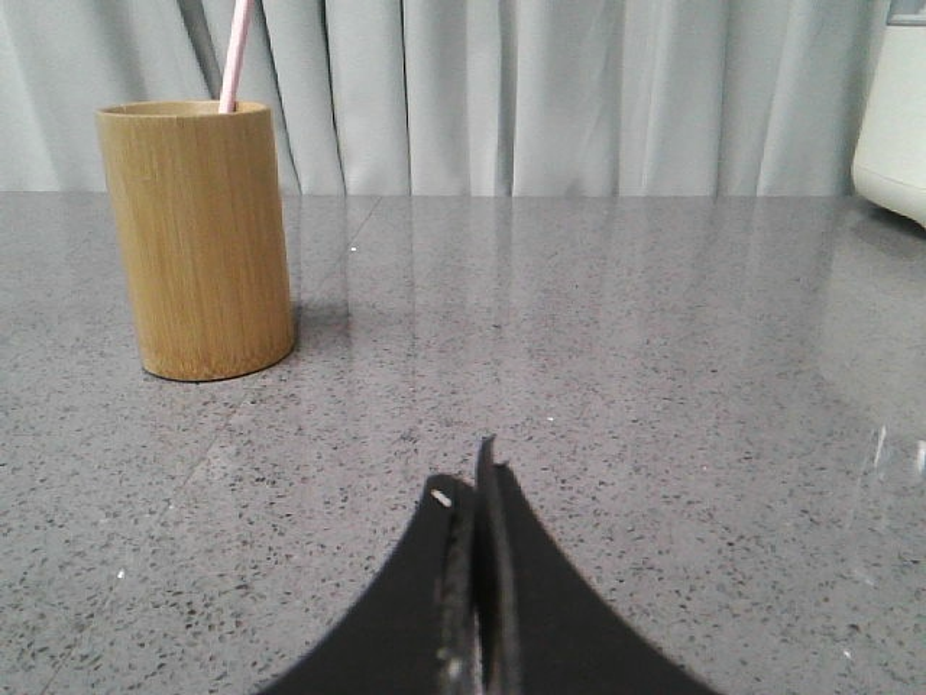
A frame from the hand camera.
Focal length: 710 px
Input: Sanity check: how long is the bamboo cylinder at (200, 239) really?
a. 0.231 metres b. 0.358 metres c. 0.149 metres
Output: c. 0.149 metres
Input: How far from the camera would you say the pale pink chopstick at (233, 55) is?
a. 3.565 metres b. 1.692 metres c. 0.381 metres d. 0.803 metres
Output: c. 0.381 metres
